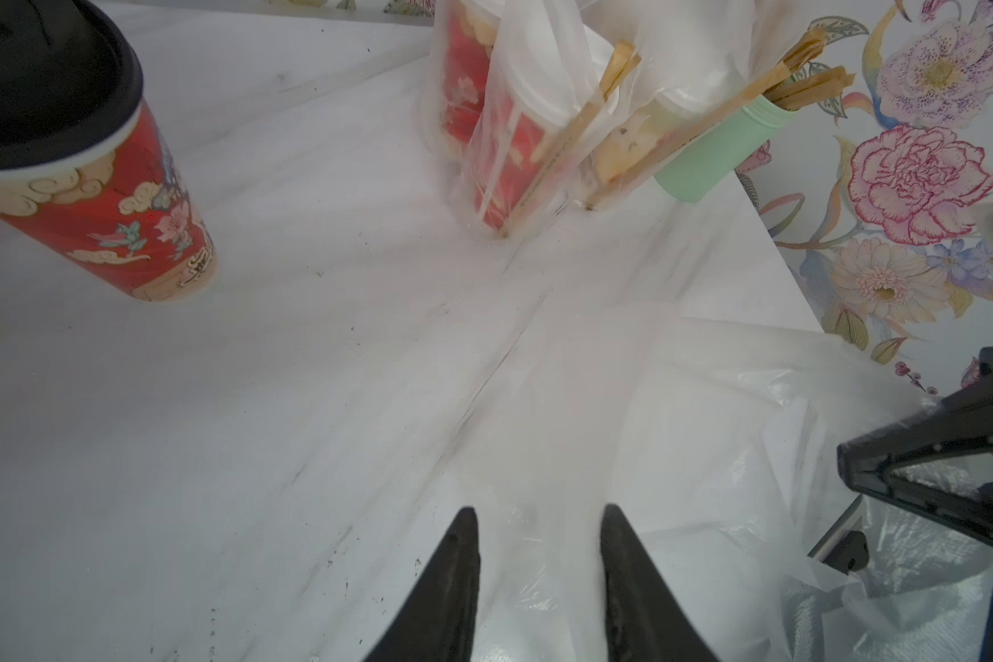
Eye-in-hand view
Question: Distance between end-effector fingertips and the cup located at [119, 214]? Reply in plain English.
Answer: About 250 mm straight-line.

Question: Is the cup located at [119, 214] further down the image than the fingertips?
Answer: No.

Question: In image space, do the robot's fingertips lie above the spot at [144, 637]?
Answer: Yes.

